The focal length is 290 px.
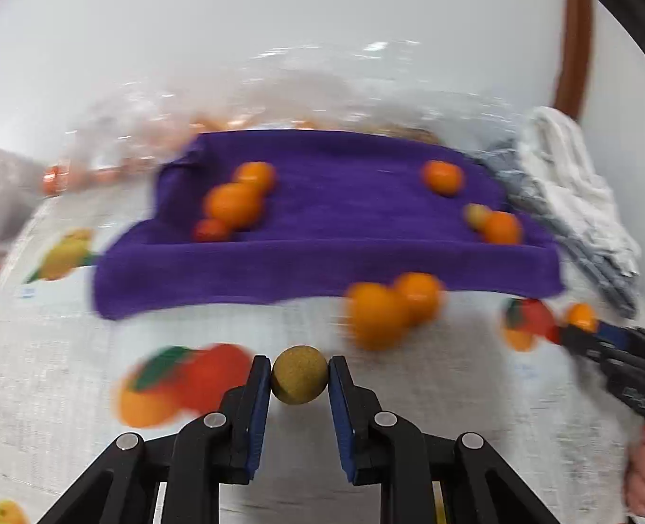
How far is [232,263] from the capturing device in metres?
0.155

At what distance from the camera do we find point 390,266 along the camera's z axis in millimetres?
172

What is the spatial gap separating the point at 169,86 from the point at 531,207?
0.489 meters

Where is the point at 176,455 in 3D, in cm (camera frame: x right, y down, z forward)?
(-3.5, 4.7, 5.3)

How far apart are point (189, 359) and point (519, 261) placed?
24.1 cm

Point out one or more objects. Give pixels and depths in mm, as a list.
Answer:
- small round yellow-brown fruit (300, 381): 105 mm

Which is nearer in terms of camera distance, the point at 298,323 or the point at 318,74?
the point at 298,323

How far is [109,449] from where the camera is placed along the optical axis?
5.0 cm

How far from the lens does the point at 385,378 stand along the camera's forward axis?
14.5 cm

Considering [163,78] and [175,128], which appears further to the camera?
[163,78]

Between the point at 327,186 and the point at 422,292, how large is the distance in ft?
0.524

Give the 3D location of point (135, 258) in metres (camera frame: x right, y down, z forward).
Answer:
(-0.105, -0.004, 0.139)

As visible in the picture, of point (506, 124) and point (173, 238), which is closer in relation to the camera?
point (173, 238)

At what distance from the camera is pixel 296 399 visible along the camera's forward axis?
4.12 inches

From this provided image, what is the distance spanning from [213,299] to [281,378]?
0.264ft

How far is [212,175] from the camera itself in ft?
0.876

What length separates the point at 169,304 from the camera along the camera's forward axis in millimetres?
159

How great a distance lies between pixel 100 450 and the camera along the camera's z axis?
0.289ft
